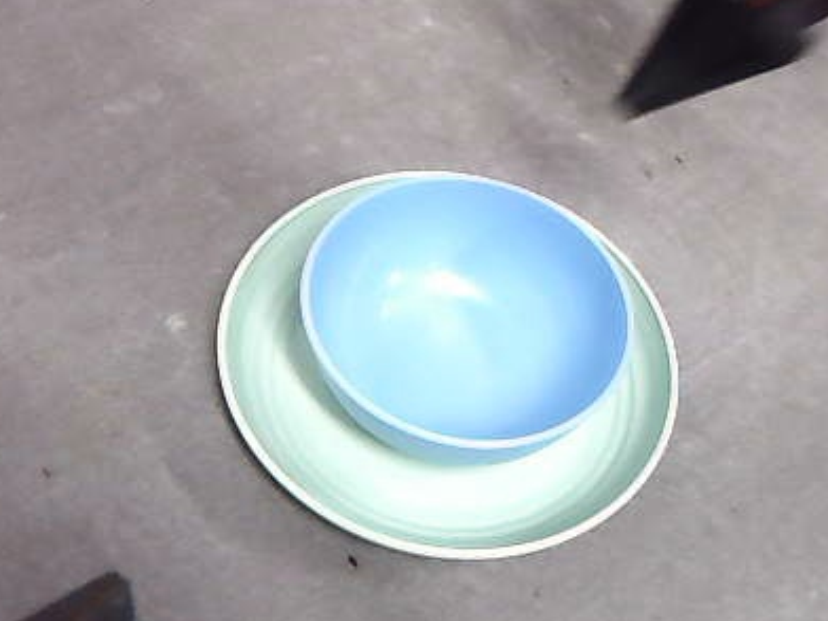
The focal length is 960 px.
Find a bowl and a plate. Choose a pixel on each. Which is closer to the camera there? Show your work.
Bowl: pixel (465, 313), depth ≈ 44.7 cm
Plate: pixel (431, 510), depth ≈ 39.0 cm
Compare the depths: 39.0 < 44.7
Answer: plate
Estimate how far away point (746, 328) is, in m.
0.479
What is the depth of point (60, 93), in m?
0.485
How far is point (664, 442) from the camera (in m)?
0.408
